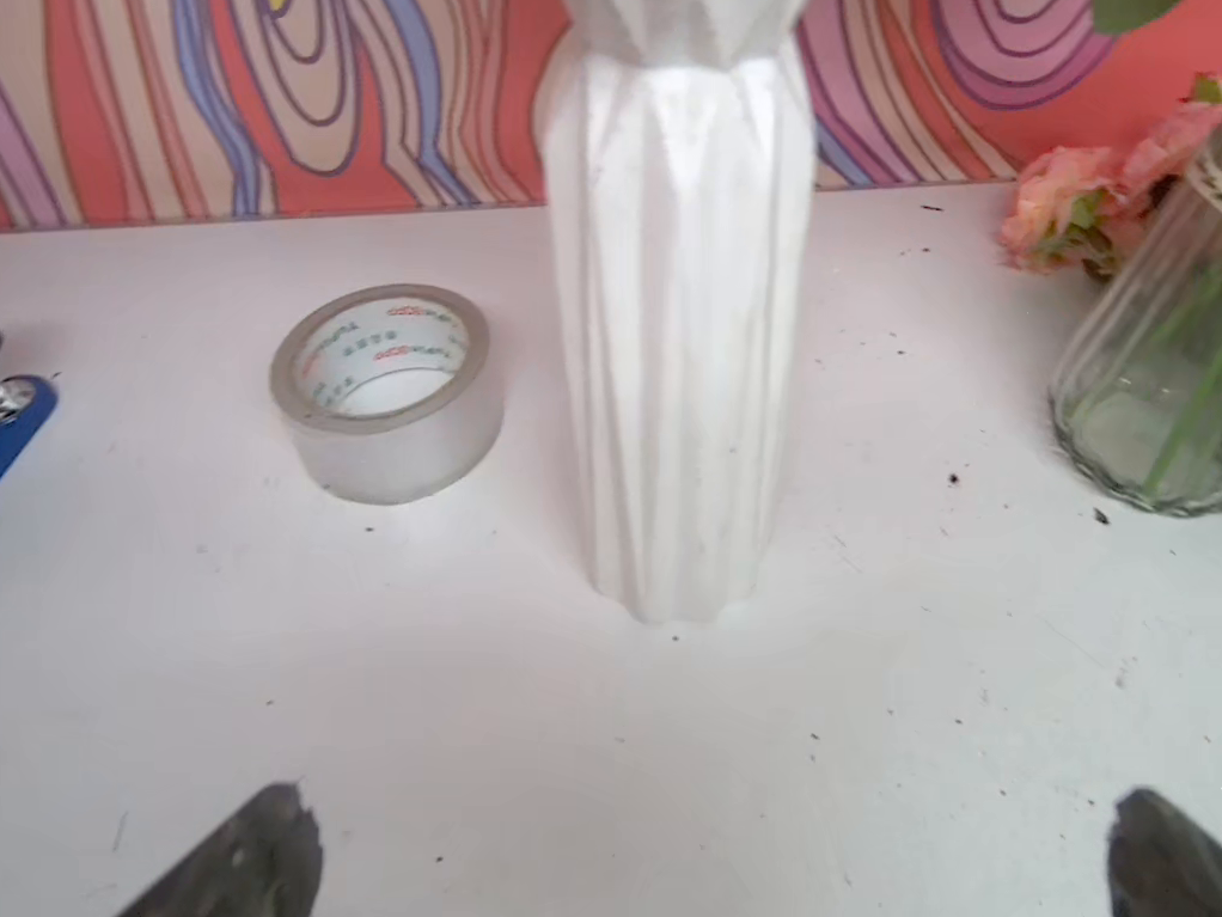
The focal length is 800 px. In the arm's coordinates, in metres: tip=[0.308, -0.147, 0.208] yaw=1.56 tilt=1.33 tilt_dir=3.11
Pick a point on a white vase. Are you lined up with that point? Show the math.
White vase: at (680, 294)
Going straight down, the gripper lands: below the image
Gap right in the image ≈ -0.003 m
Gap up in the image ≈ 0.141 m
Image right, in the arm's axes = (cos(yaw), sin(yaw)) = (cos(1.56), sin(1.56)) = (0.011, 1.000)
Image up, in the arm's axes = (-sin(yaw), cos(yaw)) = (-1.000, 0.011)
Move = gap right × image right + gap up × image up = -0.003 × (0.011, 1.000) + 0.141 × (-1.000, 0.011) = (-0.141, -0.001) m
Target = tip + move = (0.308, -0.147) + (-0.141, -0.001) = (0.167, -0.148) m
Length of the move = √((-0.141)² + (-0.001)²) = 0.141 m
Lined up (within 0.02 m)? 0.141 ≥ 0.02, so no
